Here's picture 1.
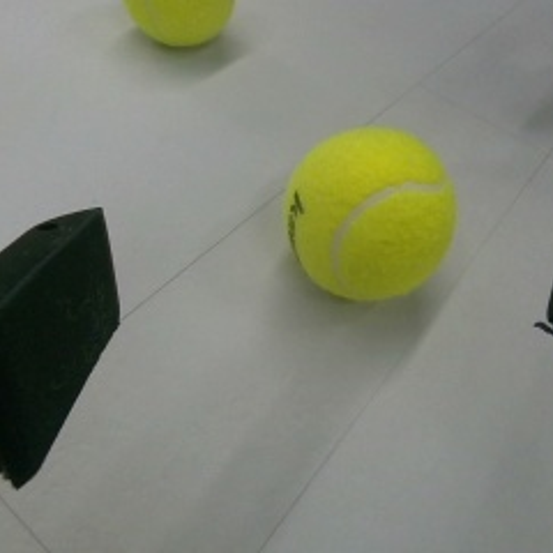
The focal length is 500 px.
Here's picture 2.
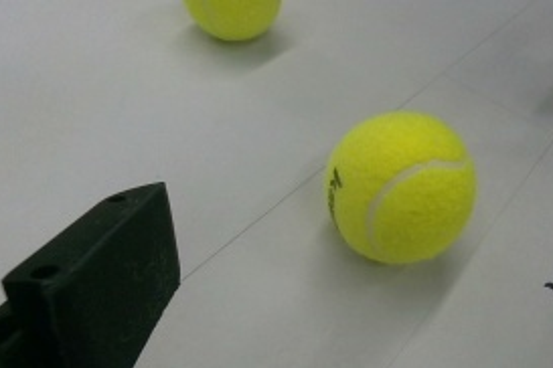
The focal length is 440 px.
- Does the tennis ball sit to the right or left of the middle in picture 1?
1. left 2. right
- 2
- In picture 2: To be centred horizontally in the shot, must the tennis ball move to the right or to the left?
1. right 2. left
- 2
